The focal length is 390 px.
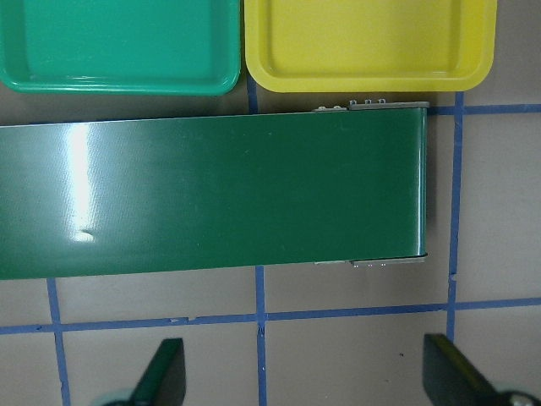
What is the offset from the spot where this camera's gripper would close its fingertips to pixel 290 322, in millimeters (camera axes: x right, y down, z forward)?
(11, 90, 323)

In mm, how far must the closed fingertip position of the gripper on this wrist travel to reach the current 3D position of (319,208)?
243

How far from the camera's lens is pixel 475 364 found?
505 millimetres

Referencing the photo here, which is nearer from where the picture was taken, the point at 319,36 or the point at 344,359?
the point at 319,36

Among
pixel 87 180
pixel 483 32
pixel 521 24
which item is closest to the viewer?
pixel 87 180

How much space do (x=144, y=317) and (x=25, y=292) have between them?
14.1 cm

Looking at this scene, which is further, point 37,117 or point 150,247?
point 37,117

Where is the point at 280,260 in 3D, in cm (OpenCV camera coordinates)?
(0.8, 5.9, 39.9)

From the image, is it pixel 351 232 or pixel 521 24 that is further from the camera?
pixel 521 24

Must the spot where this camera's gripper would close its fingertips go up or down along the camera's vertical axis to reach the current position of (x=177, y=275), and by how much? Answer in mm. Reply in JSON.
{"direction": "down", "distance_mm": 28}

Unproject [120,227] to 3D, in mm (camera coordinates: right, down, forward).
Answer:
(-150, 25, 388)

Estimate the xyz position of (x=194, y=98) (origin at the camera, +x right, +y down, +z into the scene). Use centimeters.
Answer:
(-8.6, -11.6, 43.7)

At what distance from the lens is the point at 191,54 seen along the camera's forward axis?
0.427 meters

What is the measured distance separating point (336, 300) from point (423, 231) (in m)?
0.143

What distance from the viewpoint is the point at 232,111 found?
441mm

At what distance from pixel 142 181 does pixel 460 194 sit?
0.361 meters

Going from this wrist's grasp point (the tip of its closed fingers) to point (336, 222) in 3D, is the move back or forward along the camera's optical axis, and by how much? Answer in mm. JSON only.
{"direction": "forward", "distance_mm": 237}

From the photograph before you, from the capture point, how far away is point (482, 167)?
1.524ft

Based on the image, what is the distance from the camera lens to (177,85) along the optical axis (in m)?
0.416

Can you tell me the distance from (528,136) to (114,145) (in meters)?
0.462

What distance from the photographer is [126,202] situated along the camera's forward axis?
38.5 cm

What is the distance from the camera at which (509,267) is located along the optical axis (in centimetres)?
48.6

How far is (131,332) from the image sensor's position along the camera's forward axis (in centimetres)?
47.7

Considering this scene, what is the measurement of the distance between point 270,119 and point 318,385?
339 millimetres

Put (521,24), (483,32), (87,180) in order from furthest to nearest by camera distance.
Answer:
(521,24) → (483,32) → (87,180)

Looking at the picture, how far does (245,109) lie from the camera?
1.448 ft

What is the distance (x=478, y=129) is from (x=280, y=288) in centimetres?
29.8
